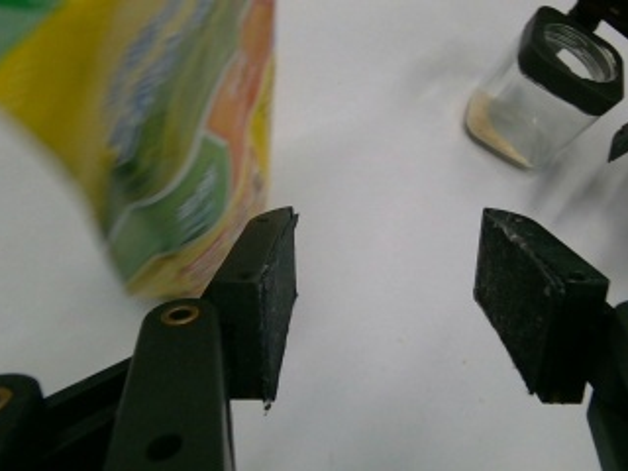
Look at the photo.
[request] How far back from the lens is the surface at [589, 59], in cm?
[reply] 28.8 centimeters
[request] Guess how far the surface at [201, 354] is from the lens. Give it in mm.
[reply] 63 millimeters
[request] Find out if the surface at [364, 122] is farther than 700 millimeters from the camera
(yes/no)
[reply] no
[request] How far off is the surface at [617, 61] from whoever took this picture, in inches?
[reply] 11.0 inches
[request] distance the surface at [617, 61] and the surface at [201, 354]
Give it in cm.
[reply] 34.4 centimeters
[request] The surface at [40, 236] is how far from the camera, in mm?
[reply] 205 millimeters
